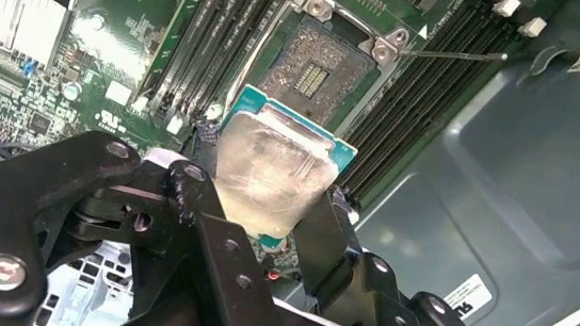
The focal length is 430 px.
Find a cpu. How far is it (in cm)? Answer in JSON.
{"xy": [276, 163], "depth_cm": 14.2}
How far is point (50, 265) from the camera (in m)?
0.089
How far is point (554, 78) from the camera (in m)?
0.216
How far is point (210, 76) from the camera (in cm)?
24.9
